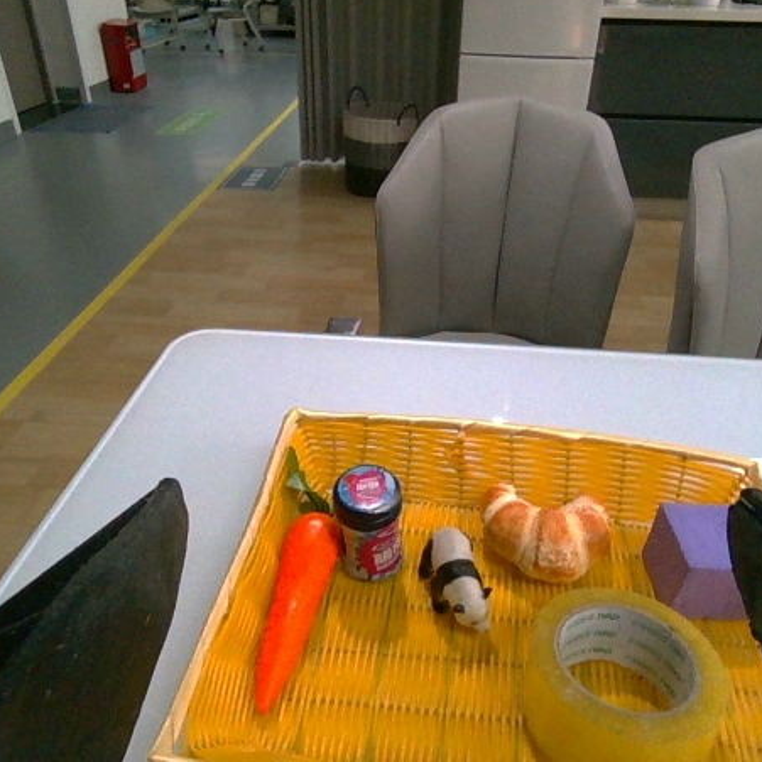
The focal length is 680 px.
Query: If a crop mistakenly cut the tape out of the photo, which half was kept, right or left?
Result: left
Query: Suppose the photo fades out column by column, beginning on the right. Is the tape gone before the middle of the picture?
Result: yes
